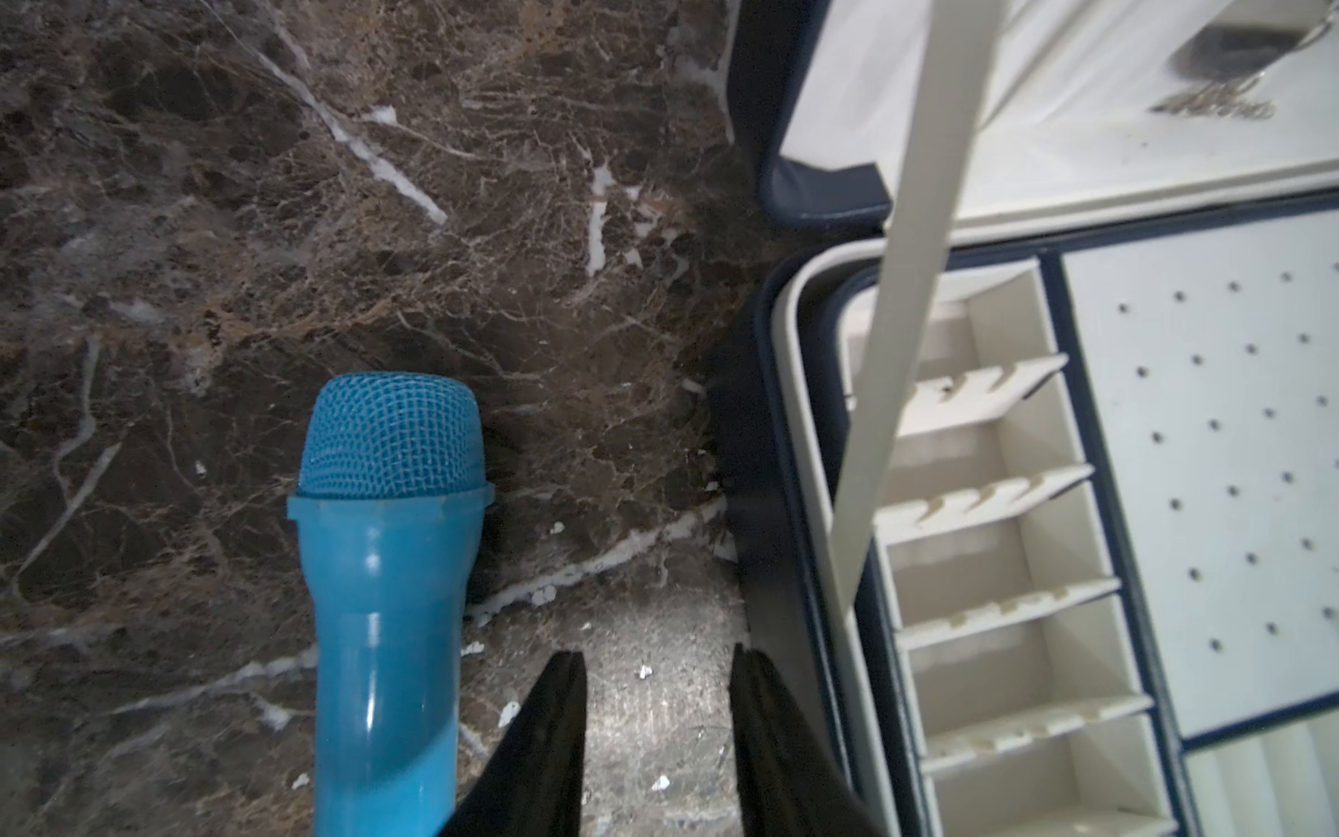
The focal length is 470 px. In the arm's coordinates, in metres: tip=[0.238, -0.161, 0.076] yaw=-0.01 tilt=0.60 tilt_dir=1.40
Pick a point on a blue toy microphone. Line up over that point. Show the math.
Blue toy microphone: at (392, 498)
Going straight down, the gripper lands at: (637, 589)
Error right in the picture ≈ -0.062 m
Error up in the picture ≈ 0.031 m
Picture right, in the arm's axes = (cos(yaw), sin(yaw)) = (cos(-0.01), sin(-0.01)) = (1.000, -0.010)
Picture up, in the arm's axes = (-sin(yaw), cos(yaw)) = (0.010, 1.000)
Move = error right · picture right + error up · picture up = -0.062 · (1.000, -0.010) + 0.031 · (0.010, 1.000) = (-0.062, 0.032) m
Goal = tip + move = (0.238, -0.161) + (-0.062, 0.032) = (0.176, -0.129) m
Distance to move = √((-0.062)² + 0.032²) = 0.070 m
Lined up already (within 0.02 m)? 0.070 ≥ 0.02, so no
